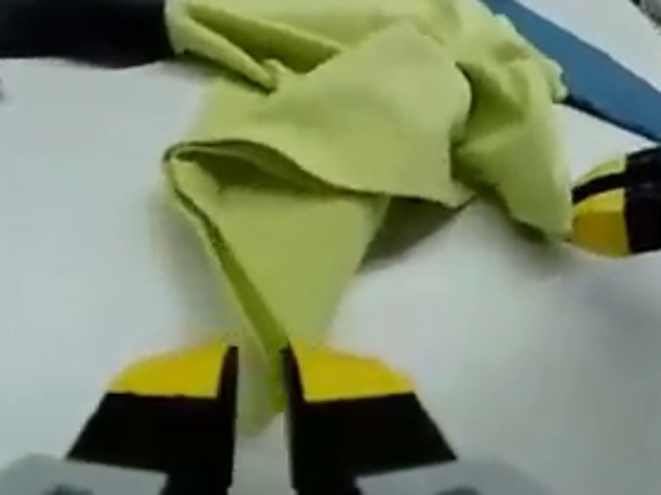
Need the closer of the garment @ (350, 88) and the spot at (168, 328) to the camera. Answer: Checking the garment @ (350, 88) against the spot at (168, 328), the one with less depth is the spot at (168, 328).
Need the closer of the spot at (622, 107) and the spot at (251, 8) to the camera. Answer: Checking the spot at (622, 107) against the spot at (251, 8), the one with less depth is the spot at (251, 8).
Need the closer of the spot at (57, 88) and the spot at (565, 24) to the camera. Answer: Checking the spot at (57, 88) against the spot at (565, 24), the one with less depth is the spot at (57, 88).
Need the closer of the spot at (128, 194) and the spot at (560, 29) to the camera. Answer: Checking the spot at (128, 194) against the spot at (560, 29), the one with less depth is the spot at (128, 194).
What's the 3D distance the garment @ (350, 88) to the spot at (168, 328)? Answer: From the garment @ (350, 88) to the spot at (168, 328) it is 0.120 metres.
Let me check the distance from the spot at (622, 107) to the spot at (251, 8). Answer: The spot at (622, 107) and the spot at (251, 8) sit about 0.311 metres from each other.
